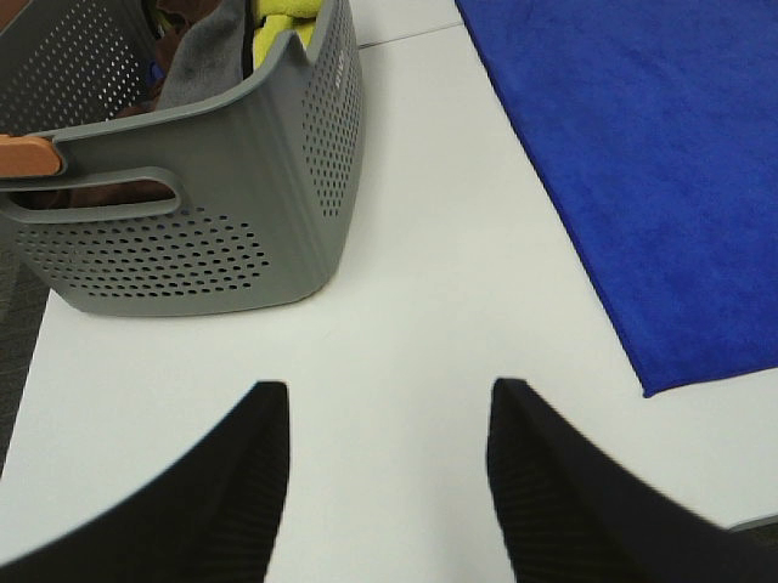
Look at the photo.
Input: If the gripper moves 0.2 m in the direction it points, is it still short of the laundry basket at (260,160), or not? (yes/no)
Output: Yes.
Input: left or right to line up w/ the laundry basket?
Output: Left.
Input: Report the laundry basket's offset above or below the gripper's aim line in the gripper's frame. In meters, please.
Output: 0.003 m up.
